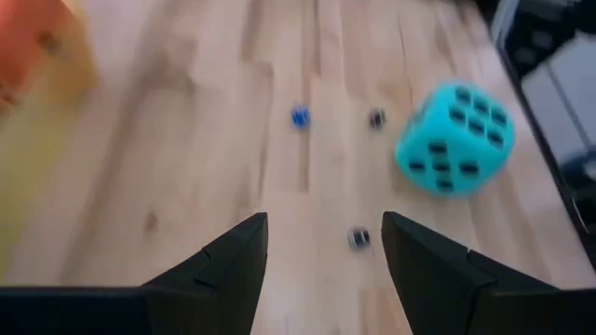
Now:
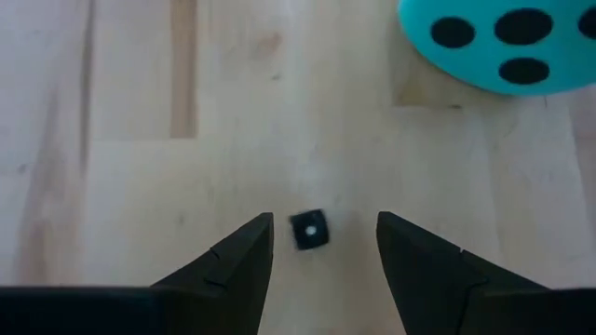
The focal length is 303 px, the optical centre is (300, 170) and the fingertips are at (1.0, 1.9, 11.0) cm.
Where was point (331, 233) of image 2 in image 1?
[370, 241]
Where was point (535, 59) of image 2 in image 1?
[448, 181]
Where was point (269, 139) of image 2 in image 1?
[339, 198]
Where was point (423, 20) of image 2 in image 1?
[405, 160]
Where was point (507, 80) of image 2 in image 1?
[439, 189]
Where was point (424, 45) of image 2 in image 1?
[405, 169]
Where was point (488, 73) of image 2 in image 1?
[432, 184]
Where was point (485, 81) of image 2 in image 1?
[431, 188]
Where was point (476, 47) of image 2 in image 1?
[426, 173]
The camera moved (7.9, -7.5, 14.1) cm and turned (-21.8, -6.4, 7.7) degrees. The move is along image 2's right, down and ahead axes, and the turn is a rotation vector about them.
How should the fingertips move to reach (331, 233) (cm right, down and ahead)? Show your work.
Same point in image 1: (370, 241)
Lens distortion: small
Without the rotation = (370, 241) rotated by (21.8, 6.4, -7.7) degrees = (407, 112)
Disparity in y = 112 - 233 = -121 px
Pixels from centre = 112 - 170 = -58 px
Depth = (focal length * move down - pixels from centre * move ahead) / disparity = (303 * (-7.5) - (-58) * 14.1) / (-121) = (-2272.5 - (-817.8)) / (-121) = -1454.7 / (-121) = 12.0 cm
Right of the camera = (x - centre x) * depth / focal length = (331 - 300) * 12.0 / 303 = 1.2 cm
Down from the camera = (y - centre y) * depth / focal length = (233 - 170) * 12.0 / 303 = 2.5 cm
Offset = (right, down, depth) - fingertips = (1.2, 2.5, 12.0) - (1.0, 1.9, 11.0) = (0.2, 0.6, 1.0) cm
Between the fingers? maybe
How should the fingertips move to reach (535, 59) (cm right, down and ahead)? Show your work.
Same point in image 1: (448, 181)
Lens distortion: small
Without the rotation = (448, 181) rotated by (21.8, 6.4, -7.7) degrees = (498, 32)
Disparity in x = 498 - 535 = -37 px
Pixels from centre = 498 - 300 = 198 px
Depth = (focal length * move right - pixels from centre * move ahead) / disparity = (303 * 7.9 - 198 * 14.1) / (-37) = (2393.7 - 2791.8) / (-37) = -398.1 / (-37) = 10.8 cm
Right of the camera = (x - centre x) * depth / focal length = (535 - 300) * 10.8 / 303 = 8.4 cm
Down from the camera = (y - centre y) * depth / focal length = (59 - 170) * 10.8 / 303 = -4.0 cm
Offset = (right, down, depth) - fingertips = (8.4, -4.0, 10.8) - (1.0, 1.9, 11.0) = (7.4, -5.9, -0.2) cm
Between the fingers? no
